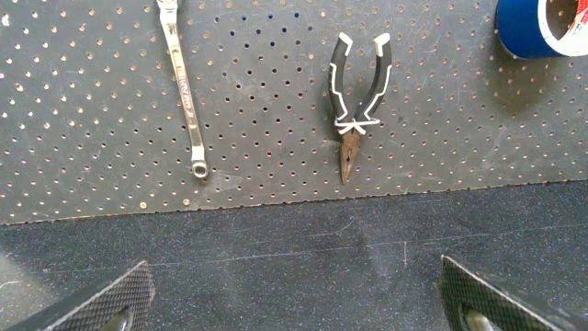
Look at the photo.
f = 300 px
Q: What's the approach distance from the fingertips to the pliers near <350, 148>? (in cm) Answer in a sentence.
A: The gripper's remaining advance to be level with the pliers near <350, 148> is 24.3 cm.
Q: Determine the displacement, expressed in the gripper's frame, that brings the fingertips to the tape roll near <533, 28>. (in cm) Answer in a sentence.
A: In the end effector's own frame, reaching the tape roll near <533, 28> takes a move of 20.7 cm to the right, 6.6 cm up and 23.9 cm forward.
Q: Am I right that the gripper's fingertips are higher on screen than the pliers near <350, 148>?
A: No.
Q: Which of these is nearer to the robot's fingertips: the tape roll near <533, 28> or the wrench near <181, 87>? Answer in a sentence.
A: Weighing the tape roll near <533, 28> against the wrench near <181, 87>, the one closer to the hand is the wrench.
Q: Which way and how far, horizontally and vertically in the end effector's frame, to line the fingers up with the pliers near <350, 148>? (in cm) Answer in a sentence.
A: The alignment correction needed for the pliers near <350, 148> in the gripper's frame is 5.5 cm to the right and 5.8 cm down.
